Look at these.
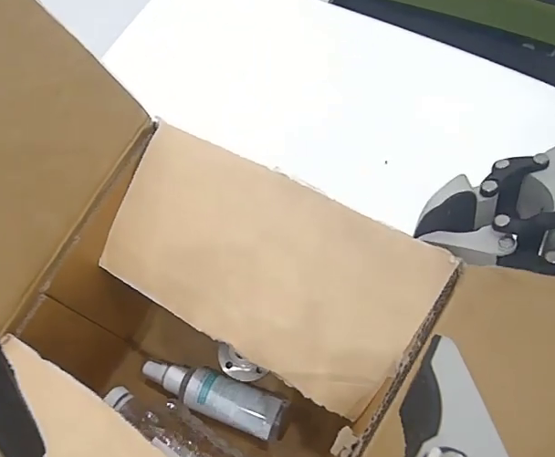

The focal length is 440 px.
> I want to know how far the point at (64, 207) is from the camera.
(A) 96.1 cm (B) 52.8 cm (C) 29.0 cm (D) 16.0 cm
(C) 29.0 cm
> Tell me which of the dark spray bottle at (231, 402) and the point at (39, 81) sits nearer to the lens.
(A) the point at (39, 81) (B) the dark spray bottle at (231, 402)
(A) the point at (39, 81)
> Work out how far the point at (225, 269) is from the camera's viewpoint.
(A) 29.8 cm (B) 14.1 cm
(A) 29.8 cm
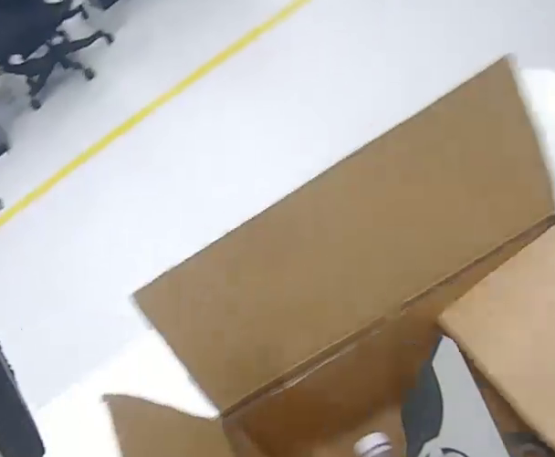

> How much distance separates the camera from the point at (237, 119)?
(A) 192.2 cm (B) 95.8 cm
(A) 192.2 cm
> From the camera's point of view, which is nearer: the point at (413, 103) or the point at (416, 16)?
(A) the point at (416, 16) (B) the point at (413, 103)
(B) the point at (413, 103)
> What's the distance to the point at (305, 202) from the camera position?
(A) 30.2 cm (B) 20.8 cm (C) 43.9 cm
(A) 30.2 cm
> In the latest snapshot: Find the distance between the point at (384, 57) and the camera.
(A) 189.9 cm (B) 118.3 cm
(A) 189.9 cm
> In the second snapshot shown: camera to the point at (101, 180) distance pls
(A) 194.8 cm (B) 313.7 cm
(A) 194.8 cm
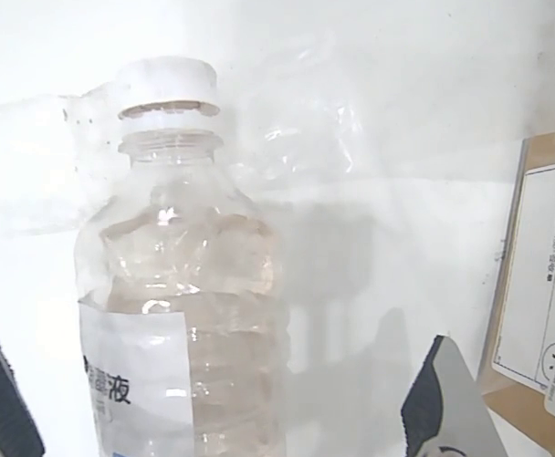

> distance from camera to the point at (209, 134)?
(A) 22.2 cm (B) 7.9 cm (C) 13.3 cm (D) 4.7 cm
(C) 13.3 cm
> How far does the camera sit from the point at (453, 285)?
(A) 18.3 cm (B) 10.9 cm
(A) 18.3 cm
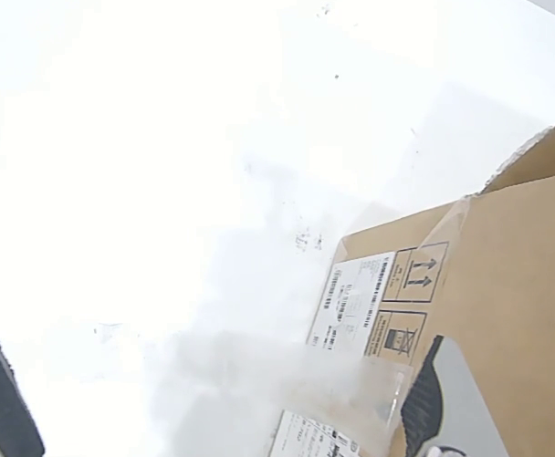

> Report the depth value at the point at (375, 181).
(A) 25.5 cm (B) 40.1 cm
(B) 40.1 cm
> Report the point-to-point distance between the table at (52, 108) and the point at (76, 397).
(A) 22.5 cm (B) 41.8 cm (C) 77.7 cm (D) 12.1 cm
(A) 22.5 cm
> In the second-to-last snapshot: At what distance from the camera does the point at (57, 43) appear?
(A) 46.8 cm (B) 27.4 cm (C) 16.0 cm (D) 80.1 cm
(C) 16.0 cm
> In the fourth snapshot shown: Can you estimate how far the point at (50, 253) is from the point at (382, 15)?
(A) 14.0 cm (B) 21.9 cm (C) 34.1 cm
(C) 34.1 cm
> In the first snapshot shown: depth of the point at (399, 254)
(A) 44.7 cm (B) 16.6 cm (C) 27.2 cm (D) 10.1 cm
(C) 27.2 cm
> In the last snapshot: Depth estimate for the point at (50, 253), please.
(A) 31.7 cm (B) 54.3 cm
(A) 31.7 cm
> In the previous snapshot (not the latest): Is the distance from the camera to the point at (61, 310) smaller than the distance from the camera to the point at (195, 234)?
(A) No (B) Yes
(A) No
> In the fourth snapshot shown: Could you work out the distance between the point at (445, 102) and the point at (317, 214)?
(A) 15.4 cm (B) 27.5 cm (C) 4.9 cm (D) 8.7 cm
(A) 15.4 cm
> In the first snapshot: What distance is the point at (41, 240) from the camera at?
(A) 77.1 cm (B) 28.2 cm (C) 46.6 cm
(B) 28.2 cm
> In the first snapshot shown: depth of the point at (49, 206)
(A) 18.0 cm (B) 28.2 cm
(B) 28.2 cm
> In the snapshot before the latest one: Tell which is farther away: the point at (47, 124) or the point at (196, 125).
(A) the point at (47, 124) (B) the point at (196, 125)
(A) the point at (47, 124)
